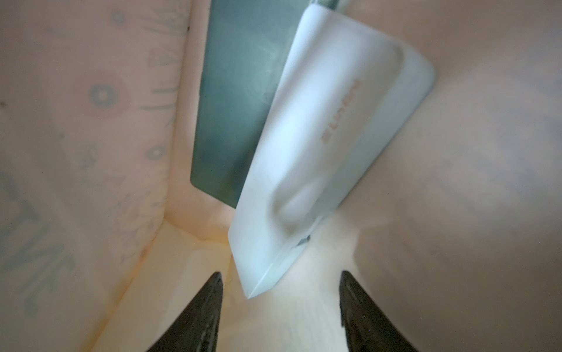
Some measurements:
| the pencil case near (319, 146) along-axis offset from the fingertips | 3.4 cm. |
| side offset from the gripper to the pencil case near (319, 146) | Right by 2.1 cm. |
